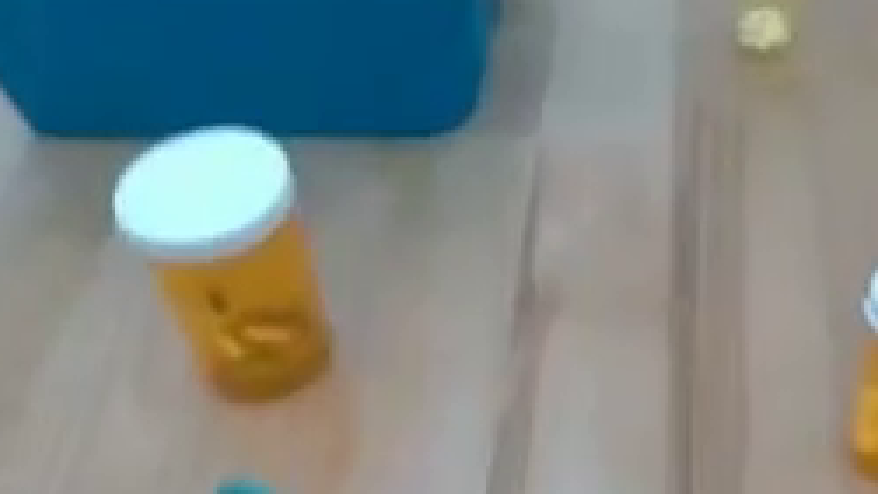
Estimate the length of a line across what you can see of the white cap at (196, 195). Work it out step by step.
Actual size ≈ 4.5 cm
Edge pixels: (113, 209), (293, 179)
Apparent size = sqrt((293 - 113)^2 + (209 - 179)^2) = 182 px
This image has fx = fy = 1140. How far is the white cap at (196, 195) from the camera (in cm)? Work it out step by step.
Distance from the camera = focal length * actual size / apparent size = 1140 * 4.5 / 182 = 28.2 cm
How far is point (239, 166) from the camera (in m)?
0.291
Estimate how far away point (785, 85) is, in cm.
41.6
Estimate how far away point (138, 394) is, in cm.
32.9
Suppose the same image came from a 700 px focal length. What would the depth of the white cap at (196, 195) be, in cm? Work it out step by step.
Distance from the camera = focal length * actual size / apparent size = 700 * 4.5 / 182 = 17.3 cm
